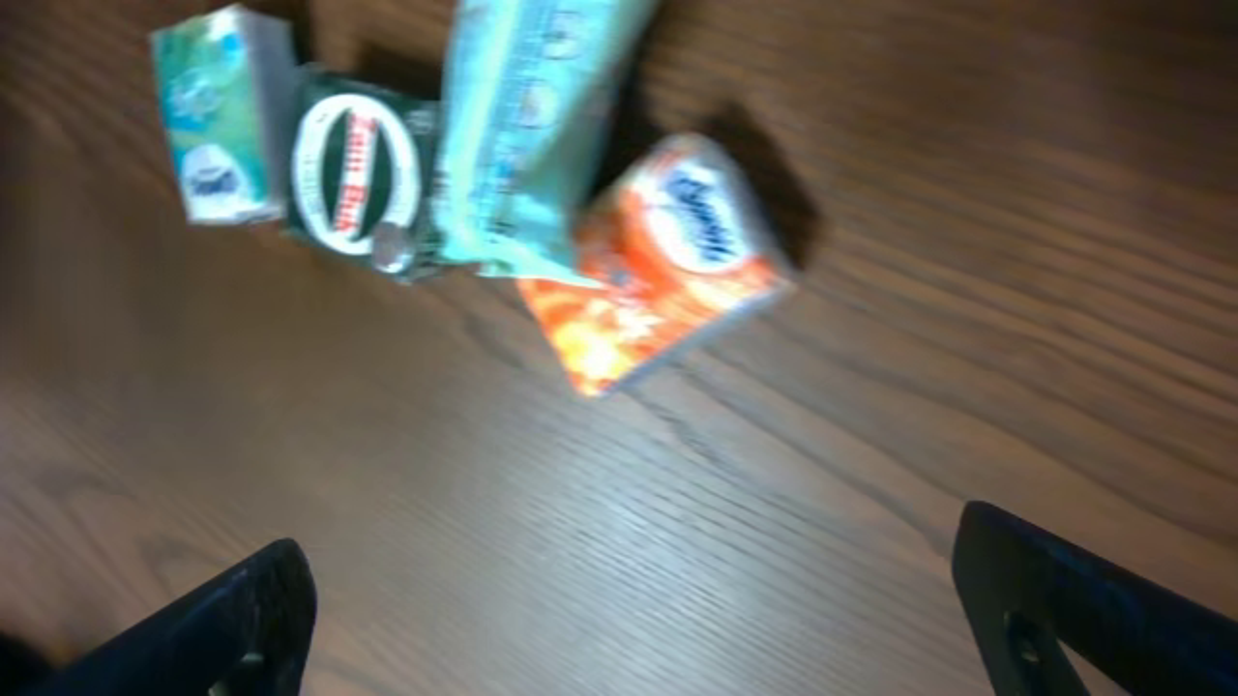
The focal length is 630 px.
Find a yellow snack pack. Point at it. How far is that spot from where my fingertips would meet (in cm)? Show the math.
Where the fingertips would meet: pixel (611, 575), depth ≈ 9.5 cm
Yellow snack pack: pixel (677, 250), depth ≈ 17.5 cm
Forward = object depth − fingertip depth = 17.5 − 9.5 = 8.0 cm
Right of the fingertips ≈ 1.8 cm
Down from the fingertips ≈ -6.1 cm
Distance = √(forward² + right² + down²) = √(8.0² + 1.8² + (-6.1)²) = 10.2 cm
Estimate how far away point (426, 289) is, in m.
0.249
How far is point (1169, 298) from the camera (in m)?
0.161
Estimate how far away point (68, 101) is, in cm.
30.8
